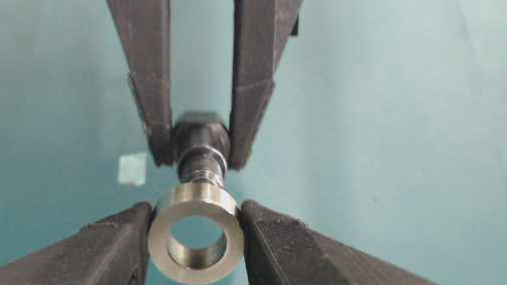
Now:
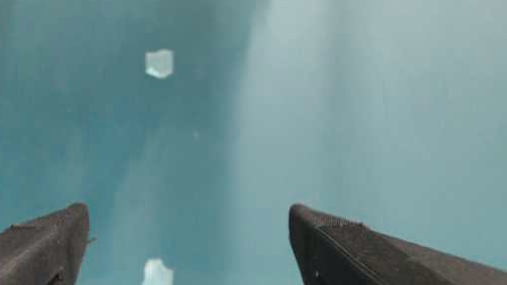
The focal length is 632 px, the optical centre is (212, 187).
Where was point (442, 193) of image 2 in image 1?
out of view
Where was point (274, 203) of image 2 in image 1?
out of view
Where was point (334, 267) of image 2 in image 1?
on the gripper
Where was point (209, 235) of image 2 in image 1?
out of view
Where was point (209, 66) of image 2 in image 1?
out of view
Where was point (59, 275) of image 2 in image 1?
on the gripper
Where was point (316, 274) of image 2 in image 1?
on the gripper
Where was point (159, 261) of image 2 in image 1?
out of view
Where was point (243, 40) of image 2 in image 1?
out of view
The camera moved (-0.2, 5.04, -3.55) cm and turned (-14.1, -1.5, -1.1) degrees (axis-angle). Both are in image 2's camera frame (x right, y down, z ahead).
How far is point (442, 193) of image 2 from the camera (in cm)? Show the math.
In image 1: out of view, so can't triangulate
Depth by eye: about 28.0 cm
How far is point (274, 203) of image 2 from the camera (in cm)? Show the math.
In image 1: out of view, so can't triangulate
Depth by eye: about 27.0 cm
